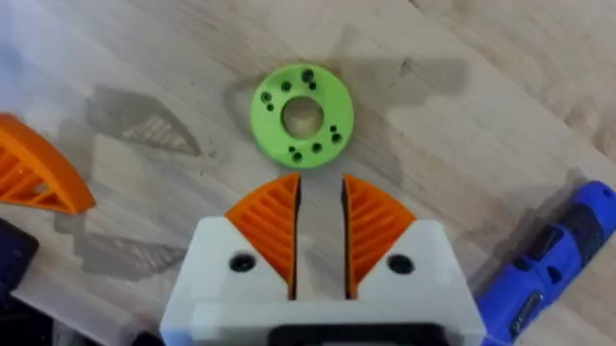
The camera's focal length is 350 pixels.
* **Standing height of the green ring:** 2 centimetres.
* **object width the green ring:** 9 centimetres.
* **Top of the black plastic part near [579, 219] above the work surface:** 4 centimetres.
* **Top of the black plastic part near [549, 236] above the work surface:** 3 centimetres.
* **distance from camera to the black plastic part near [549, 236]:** 32 centimetres.
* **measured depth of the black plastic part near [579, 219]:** 32 centimetres.
